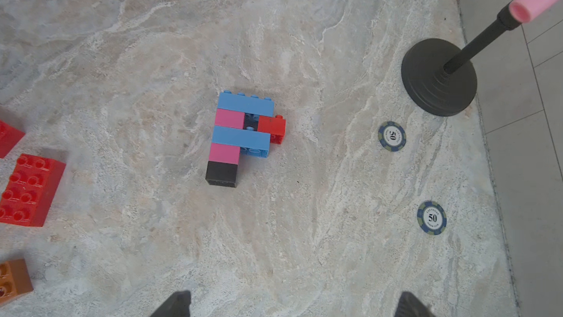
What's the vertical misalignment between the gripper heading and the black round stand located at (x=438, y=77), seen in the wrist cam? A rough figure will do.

Up 14 millimetres

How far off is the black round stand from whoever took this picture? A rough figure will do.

371 millimetres

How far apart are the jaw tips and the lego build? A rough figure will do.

214 millimetres

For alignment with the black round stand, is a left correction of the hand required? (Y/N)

N

